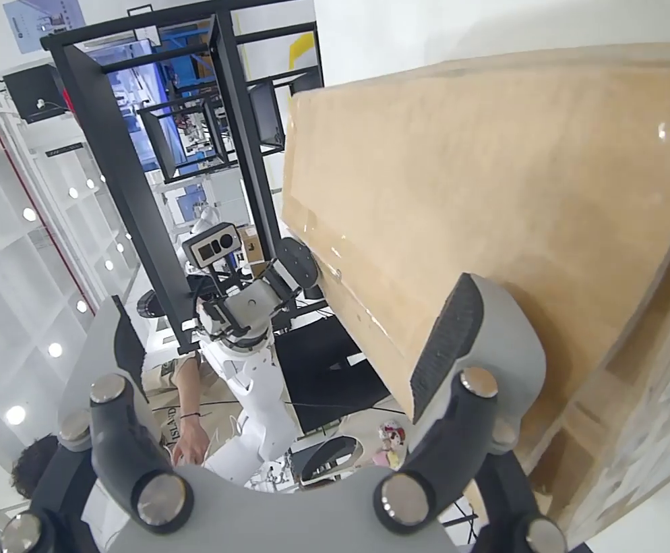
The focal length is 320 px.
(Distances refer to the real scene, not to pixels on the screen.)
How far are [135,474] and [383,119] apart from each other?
163 mm

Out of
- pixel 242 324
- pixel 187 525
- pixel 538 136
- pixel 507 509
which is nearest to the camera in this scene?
pixel 187 525

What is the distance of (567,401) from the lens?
104mm

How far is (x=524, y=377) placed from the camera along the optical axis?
82 millimetres

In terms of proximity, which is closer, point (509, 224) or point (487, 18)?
point (509, 224)

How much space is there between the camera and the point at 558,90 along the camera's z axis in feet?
0.303

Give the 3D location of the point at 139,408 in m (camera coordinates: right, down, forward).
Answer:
(-0.046, 0.031, 0.073)

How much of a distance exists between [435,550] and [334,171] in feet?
0.612

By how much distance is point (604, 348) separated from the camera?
95 mm

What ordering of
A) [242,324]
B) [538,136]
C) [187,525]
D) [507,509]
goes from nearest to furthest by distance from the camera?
[187,525] → [507,509] → [538,136] → [242,324]

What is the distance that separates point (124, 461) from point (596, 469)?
0.467 ft

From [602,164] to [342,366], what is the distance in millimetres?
1099

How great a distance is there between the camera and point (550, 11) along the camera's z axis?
0.209m

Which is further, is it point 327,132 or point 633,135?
point 327,132

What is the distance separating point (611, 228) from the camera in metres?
0.085

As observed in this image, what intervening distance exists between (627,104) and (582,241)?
0.035 metres

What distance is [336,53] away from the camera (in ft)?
1.516

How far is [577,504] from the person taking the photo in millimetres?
124

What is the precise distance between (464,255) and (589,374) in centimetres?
4.9

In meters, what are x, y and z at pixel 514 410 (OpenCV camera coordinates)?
(0.042, 0.032, 0.082)

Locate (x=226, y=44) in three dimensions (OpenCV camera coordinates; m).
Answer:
(-0.232, -0.496, 0.645)

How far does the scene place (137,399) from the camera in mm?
74

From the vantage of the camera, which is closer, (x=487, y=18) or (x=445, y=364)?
(x=445, y=364)
